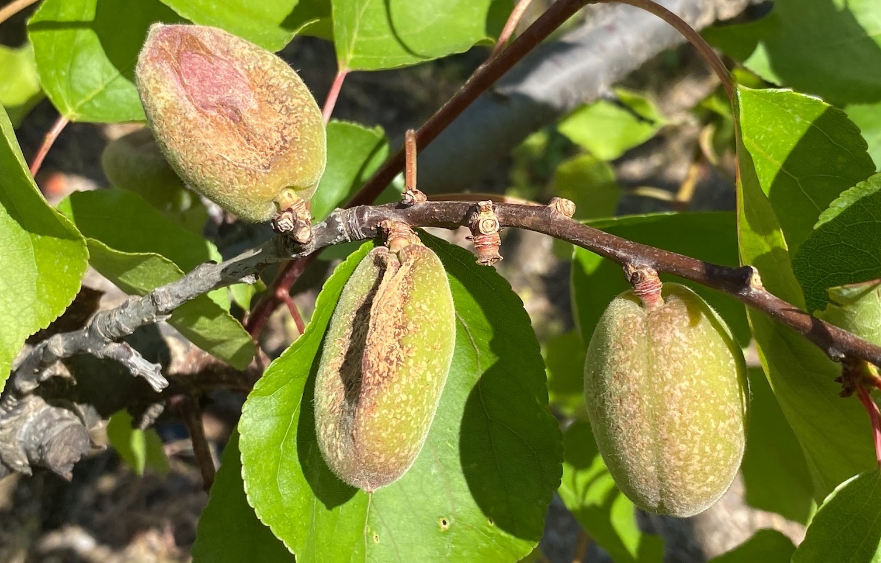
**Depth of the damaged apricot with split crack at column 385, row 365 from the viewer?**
13.8 cm

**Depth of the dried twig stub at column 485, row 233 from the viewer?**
14.3 cm

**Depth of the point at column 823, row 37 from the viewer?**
20.2 cm

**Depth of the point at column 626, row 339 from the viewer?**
14.7 cm

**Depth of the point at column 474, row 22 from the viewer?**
20.5 cm

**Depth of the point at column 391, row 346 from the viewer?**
13.8 cm

